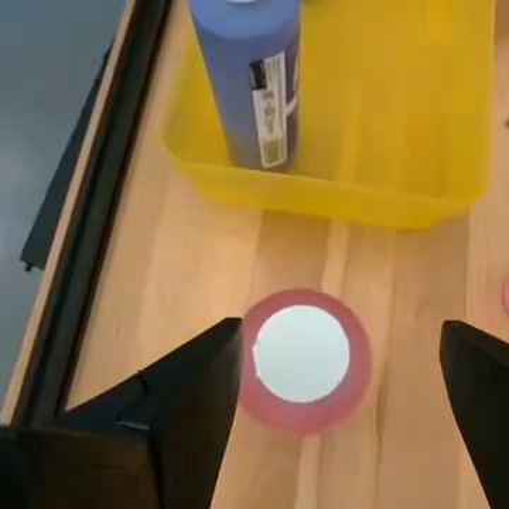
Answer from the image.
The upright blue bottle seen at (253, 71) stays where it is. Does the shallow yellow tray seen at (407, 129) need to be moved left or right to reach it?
left
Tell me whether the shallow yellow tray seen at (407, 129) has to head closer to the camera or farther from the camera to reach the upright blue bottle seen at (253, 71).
closer
